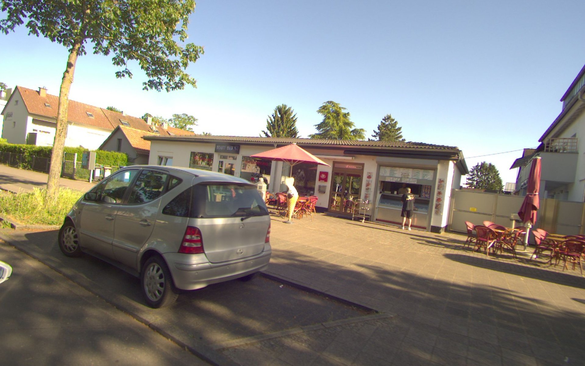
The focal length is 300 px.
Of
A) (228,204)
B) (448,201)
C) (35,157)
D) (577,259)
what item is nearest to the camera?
(228,204)

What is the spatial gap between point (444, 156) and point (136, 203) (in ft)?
39.0

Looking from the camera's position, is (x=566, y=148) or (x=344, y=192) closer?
(x=344, y=192)

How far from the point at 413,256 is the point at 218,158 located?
1489 centimetres

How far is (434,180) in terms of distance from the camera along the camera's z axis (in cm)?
1272

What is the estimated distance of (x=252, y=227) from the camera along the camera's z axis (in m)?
3.94

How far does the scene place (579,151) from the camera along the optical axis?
46.3 ft

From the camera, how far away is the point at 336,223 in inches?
477

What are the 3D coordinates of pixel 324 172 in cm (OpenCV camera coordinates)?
(156, -93, 1530)

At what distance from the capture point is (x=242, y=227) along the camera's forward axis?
3.76 metres

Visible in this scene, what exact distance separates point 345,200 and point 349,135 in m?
34.2

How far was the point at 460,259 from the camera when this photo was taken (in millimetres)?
7827

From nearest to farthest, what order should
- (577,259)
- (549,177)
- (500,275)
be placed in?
(500,275), (577,259), (549,177)

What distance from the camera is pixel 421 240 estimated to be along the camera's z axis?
10314 millimetres

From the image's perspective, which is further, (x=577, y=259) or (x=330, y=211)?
(x=330, y=211)

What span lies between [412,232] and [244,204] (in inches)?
377

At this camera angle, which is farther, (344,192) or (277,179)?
(277,179)

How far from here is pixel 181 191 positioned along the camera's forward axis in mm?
3488

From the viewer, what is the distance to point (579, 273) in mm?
7624

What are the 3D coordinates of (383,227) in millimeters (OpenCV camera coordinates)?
(3733, 1453, 12544)

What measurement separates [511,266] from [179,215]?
320 inches

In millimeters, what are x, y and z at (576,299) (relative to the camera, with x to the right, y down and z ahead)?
(5080, 1865, 5394)

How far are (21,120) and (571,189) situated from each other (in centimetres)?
5277
